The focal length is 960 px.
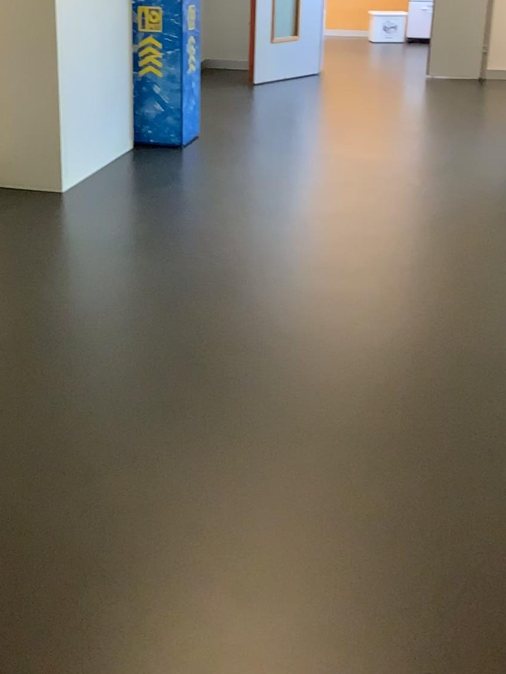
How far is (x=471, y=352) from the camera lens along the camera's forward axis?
2.74 m

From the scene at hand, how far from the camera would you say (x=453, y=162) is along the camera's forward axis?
4.83m

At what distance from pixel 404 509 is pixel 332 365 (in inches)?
27.2

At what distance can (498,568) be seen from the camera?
1829 mm

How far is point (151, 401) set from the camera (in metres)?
2.40

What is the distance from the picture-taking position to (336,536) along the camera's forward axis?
1905 mm

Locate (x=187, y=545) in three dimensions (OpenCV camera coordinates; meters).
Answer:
(-0.12, 0.39, 1.86)

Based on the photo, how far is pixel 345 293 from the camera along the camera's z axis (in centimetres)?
311

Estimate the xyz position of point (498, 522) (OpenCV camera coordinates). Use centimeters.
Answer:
(49, 37, 196)

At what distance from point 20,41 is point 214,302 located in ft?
5.74

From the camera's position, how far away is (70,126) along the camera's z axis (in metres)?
4.14

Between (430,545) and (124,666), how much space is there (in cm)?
65

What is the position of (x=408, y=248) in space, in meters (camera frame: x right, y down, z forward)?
(0.58, -0.33, 3.56)

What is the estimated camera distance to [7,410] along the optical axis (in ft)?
7.62

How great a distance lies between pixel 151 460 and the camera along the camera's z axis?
214 centimetres

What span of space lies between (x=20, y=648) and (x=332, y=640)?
0.51 metres
